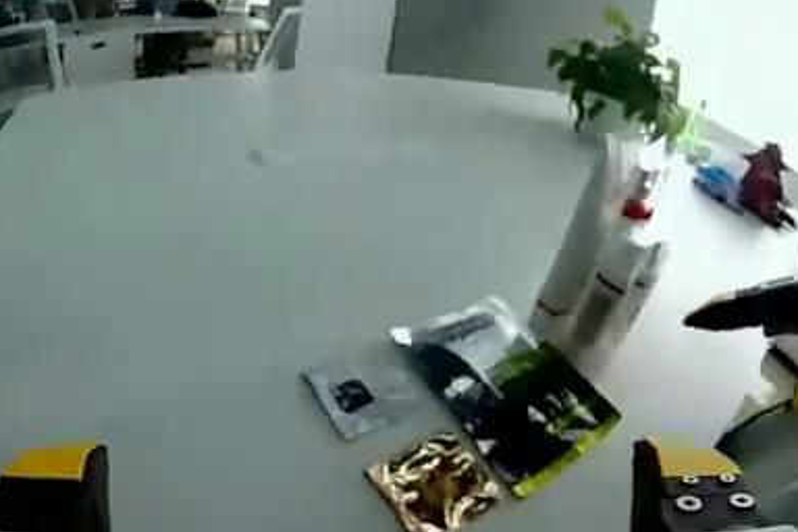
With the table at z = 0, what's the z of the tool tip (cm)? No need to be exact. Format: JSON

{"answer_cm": 13}

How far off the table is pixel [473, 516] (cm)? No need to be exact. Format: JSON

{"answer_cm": 0}

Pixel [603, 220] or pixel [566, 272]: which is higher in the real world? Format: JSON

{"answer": "pixel [603, 220]"}

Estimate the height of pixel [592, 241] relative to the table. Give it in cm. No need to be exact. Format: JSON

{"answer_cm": 10}

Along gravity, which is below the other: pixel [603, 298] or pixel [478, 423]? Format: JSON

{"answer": "pixel [478, 423]"}

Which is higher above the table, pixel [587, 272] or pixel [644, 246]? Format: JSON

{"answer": "pixel [644, 246]"}

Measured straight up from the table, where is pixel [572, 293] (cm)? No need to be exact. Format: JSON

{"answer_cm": 6}

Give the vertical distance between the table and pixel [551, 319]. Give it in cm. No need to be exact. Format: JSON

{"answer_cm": 3}

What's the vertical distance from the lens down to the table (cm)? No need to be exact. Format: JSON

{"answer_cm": 24}

